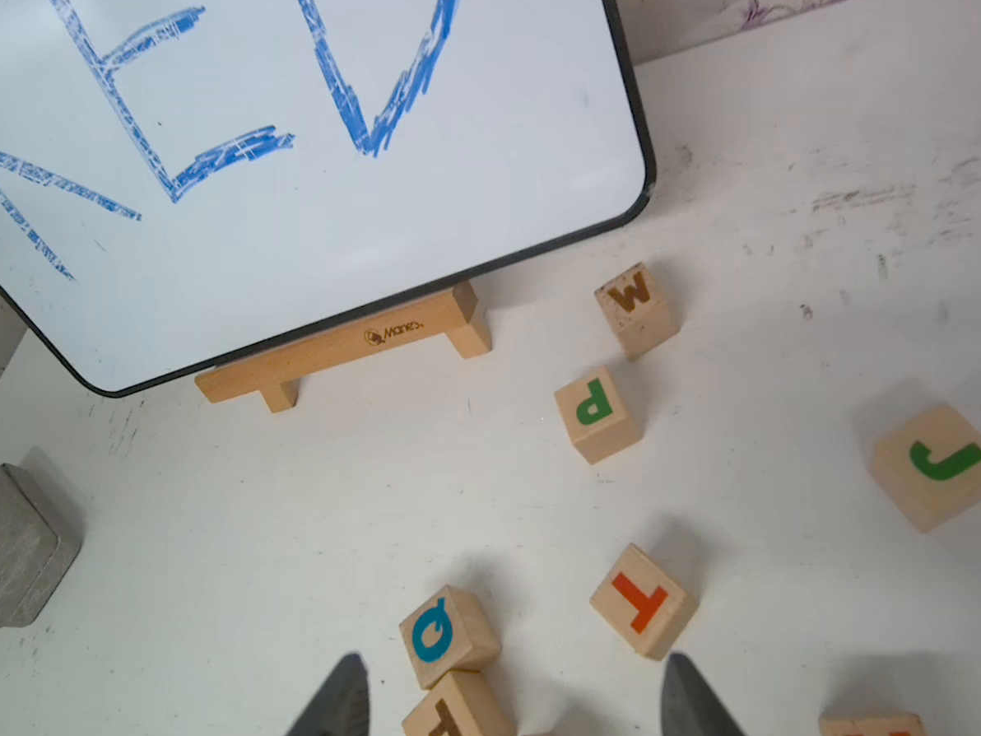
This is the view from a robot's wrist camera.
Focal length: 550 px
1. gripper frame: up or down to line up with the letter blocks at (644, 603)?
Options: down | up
down
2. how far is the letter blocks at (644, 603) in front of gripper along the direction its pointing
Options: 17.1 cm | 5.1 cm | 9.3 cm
9.3 cm
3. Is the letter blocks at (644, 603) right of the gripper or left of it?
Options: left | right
right
